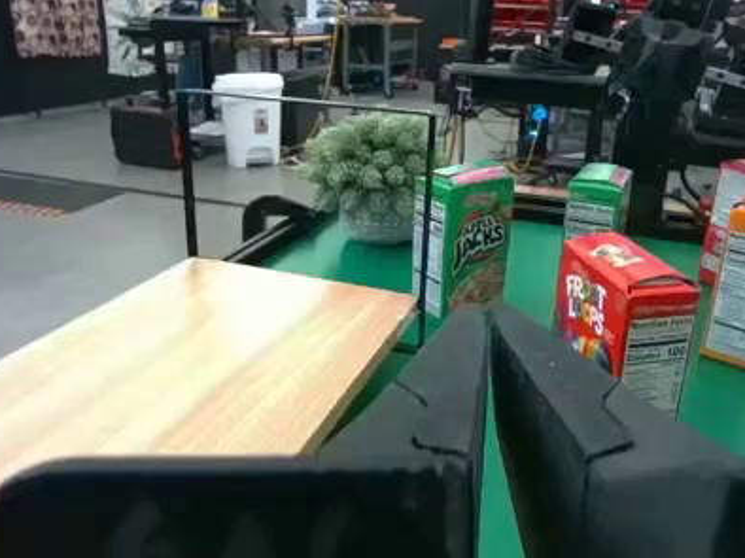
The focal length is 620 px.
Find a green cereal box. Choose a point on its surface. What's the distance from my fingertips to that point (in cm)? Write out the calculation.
Where the fingertips would meet: at (489, 330), depth ≈ 11.0 cm
Green cereal box: at (598, 205), depth ≈ 48.6 cm
Forward = object depth - fingertip depth = 48.6 - 11.0 = 37.6 cm
Right of the fingertips ≈ 12.1 cm
Down from the fingertips ≈ -3.4 cm
Distance = √(forward² + right² + down²) = √(37.6² + 12.1² + (-3.4)²) = 39.6 cm
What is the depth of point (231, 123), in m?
4.007
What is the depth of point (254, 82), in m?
3.966
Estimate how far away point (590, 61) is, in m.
0.581
